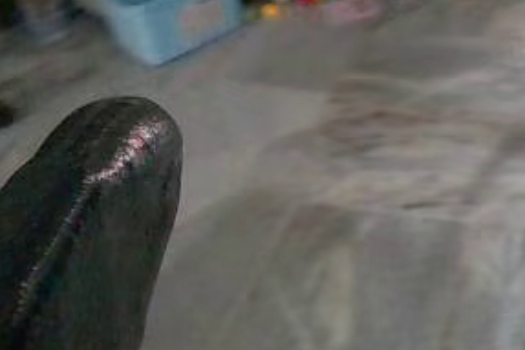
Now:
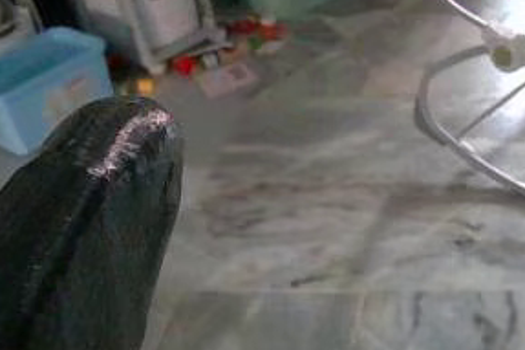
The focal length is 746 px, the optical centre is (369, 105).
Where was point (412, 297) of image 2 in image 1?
[523, 232]
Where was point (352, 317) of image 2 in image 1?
[462, 244]
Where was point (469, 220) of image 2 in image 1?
out of view
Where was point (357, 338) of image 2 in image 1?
[466, 263]
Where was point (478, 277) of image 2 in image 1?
out of view
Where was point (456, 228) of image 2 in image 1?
out of view
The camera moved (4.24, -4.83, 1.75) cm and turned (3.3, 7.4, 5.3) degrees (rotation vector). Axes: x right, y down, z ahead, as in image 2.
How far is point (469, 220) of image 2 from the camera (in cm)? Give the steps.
Same point in image 1: out of view, so can't triangulate
Depth by eye: about 127.1 cm
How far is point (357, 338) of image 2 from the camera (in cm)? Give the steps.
Same point in image 1: (466, 263)
Lens distortion: small
Without the rotation = (466, 263) rotated by (-3.3, -7.4, -5.3) degrees = (386, 301)
Parallax in y = 301 - 338 = -37 px
Pixels from centre = 301 - 105 = 196 px
Depth = (focal length * move down - pixels from centre * move ahead) / parallax = (746 * (-4.83) - 196 * 1.75) / (-37) = (-3603.18 - 343) / (-37) = -3946.18 / (-37) = 106.7 cm
